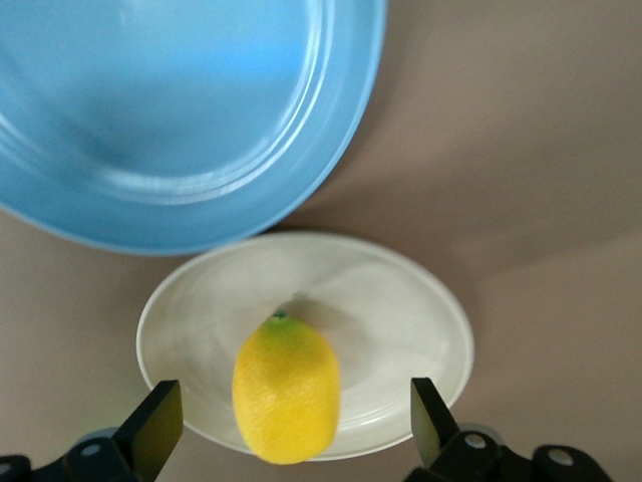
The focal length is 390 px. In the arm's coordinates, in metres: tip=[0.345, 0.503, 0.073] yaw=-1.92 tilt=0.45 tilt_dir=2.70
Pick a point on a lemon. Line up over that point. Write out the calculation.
Lemon: at (286, 390)
Where the gripper would land: (307, 293)
Error right in the picture ≈ -0.008 m
Error up in the picture ≈ -0.025 m
Picture right, in the arm's axes = (cos(yaw), sin(yaw)) = (cos(-1.92), sin(-1.92)) = (-0.342, -0.940)
Picture up, in the arm's axes = (-sin(yaw), cos(yaw)) = (0.940, -0.342)
Move = error right × picture right + error up × picture up = -0.008 × (-0.342, -0.940) + (-0.025) × (0.940, -0.342) = (-0.021, 0.016) m
New position = tip + move = (0.345, 0.503) + (-0.021, 0.016) = (0.324, 0.519) m
Distance to move = √((-0.021)² + 0.016²) = 0.026 m
Lined up already (within 0.02 m)? 0.026 ≥ 0.02, so no
